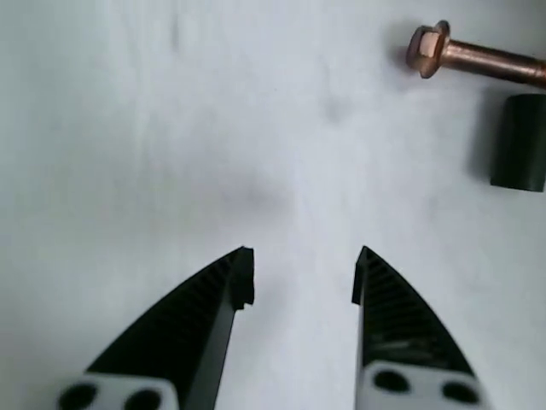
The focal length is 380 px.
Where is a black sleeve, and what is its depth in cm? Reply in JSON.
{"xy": [519, 143], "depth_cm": 14.3}
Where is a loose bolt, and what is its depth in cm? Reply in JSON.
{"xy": [479, 58], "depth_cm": 14.6}
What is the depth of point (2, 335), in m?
0.179
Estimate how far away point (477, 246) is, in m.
0.161
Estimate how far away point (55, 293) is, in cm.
17.5
